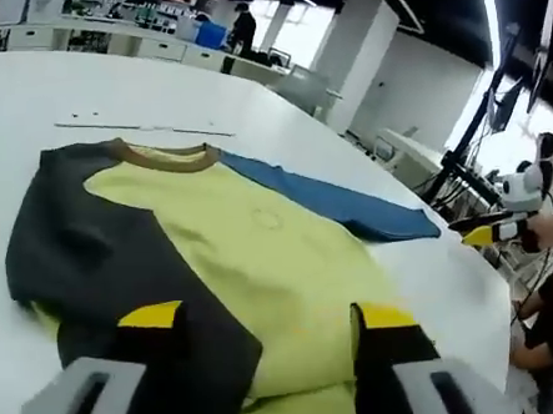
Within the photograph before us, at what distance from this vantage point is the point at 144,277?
0.145 metres

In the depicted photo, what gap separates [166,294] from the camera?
0.468 ft

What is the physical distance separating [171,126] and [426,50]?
531.2cm

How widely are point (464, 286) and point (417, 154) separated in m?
1.760

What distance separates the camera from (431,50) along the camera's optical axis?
11.996ft

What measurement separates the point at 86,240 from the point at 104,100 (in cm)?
32.4

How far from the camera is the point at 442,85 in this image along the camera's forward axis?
366.1 cm

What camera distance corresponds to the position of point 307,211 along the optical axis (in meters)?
0.307

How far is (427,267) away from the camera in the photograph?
33.2cm

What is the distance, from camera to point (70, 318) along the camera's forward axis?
3.77 inches

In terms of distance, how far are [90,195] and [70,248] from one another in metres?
0.064

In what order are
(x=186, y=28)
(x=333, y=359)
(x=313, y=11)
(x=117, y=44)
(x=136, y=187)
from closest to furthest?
1. (x=333, y=359)
2. (x=136, y=187)
3. (x=186, y=28)
4. (x=117, y=44)
5. (x=313, y=11)

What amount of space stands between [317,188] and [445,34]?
5.027 meters

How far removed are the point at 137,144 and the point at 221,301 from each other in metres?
0.230

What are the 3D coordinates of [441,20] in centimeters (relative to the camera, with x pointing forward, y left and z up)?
(282.3, -274.2, 297.1)

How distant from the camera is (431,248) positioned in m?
0.389

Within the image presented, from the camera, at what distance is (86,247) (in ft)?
0.457

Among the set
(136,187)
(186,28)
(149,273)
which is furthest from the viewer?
(186,28)

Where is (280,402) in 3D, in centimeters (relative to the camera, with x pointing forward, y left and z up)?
(10.9, -0.3, -10.2)

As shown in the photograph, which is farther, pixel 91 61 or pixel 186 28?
pixel 186 28

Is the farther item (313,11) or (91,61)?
(313,11)

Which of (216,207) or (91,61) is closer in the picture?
(216,207)

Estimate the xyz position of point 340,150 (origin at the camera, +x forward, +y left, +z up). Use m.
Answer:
(0.640, -0.161, 0.142)
